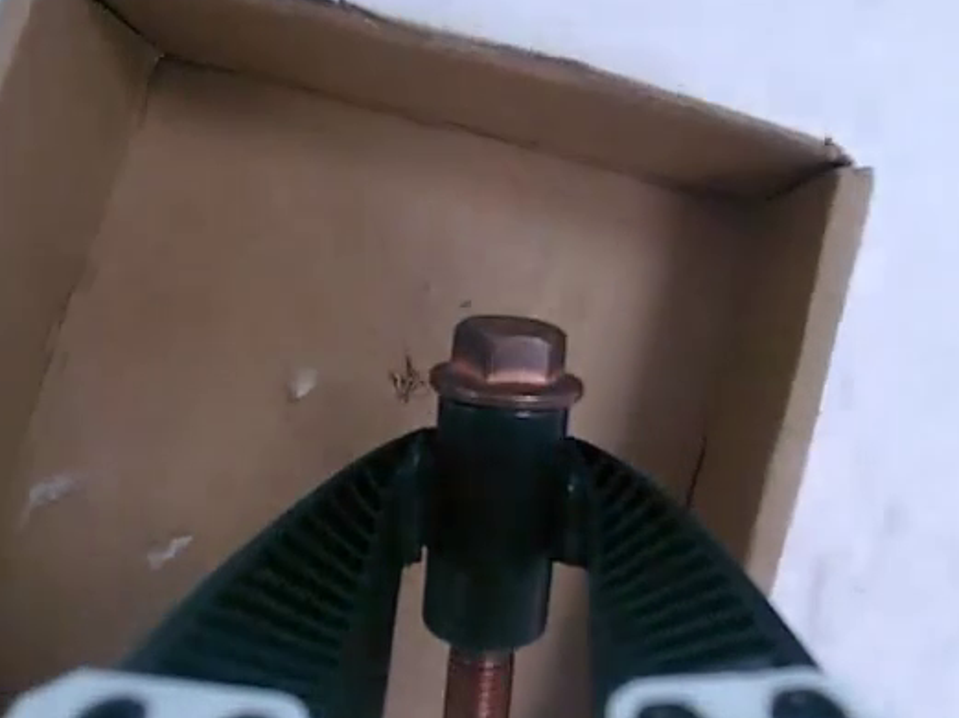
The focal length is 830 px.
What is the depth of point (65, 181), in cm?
17.0
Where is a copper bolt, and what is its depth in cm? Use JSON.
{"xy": [477, 691], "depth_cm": 12.5}
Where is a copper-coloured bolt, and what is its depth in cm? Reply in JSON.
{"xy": [507, 363], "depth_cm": 11.6}
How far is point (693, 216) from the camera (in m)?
0.183
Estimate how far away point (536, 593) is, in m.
0.123
